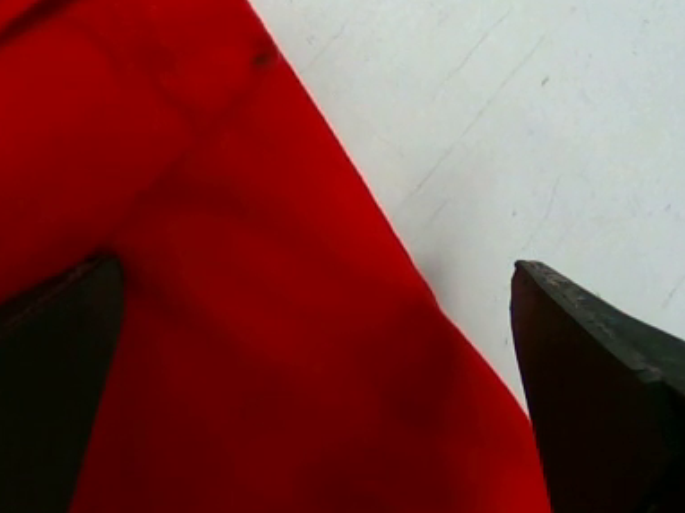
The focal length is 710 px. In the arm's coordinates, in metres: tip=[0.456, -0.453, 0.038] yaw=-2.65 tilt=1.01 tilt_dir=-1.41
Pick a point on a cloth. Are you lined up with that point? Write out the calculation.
Cloth: pixel (29, 78)
Where the gripper would land, going straight down: (277, 271)
Error right in the image: about -0.056 m
Error up in the image: about 0.040 m
Image right, in the arm's axes = (cos(yaw), sin(yaw)) = (cos(-2.65), sin(-2.65)) = (-0.882, -0.472)
Image up, in the arm's axes = (-sin(yaw), cos(yaw)) = (0.472, -0.882)
Move = error right * image right + error up * image up = -0.056 * (-0.882, -0.472) + 0.040 * (0.472, -0.882) = (0.068, -0.009) m
Goal = tip + move = (0.456, -0.453) + (0.068, -0.009) = (0.524, -0.462) m
Length of the move = sqrt(0.068^2 + (-0.009)^2) = 0.069 m
Lined up (within 0.02 m)? 0.069 >= 0.02, so no
